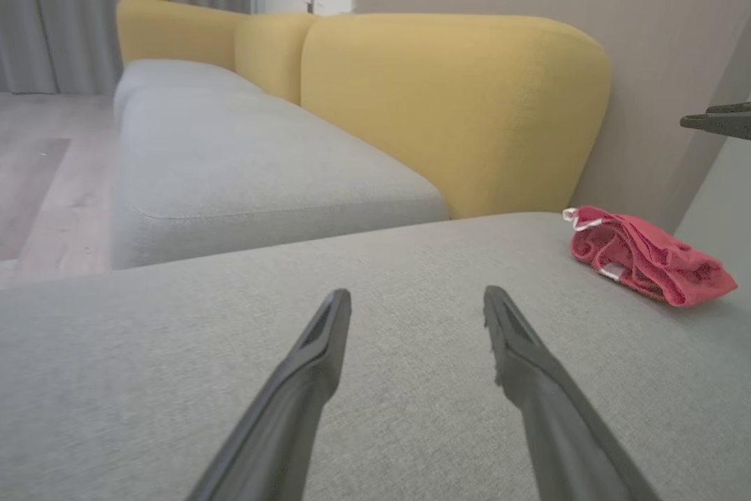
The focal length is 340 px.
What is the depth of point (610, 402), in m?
0.224
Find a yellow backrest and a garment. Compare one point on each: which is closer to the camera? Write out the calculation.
Yellow backrest: at (469, 93), depth ≈ 68.8 cm
Garment: at (631, 252), depth ≈ 36.8 cm
Depths: 36.8 < 68.8
Answer: garment
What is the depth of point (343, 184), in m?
0.601
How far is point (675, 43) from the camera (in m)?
0.645
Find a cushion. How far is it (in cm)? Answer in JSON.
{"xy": [122, 359], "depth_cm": 19.1}
